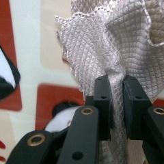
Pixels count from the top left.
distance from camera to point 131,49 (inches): 4
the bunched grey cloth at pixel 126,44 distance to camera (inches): 4
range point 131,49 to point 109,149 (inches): 3
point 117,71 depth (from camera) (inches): 4
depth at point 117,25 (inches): 4
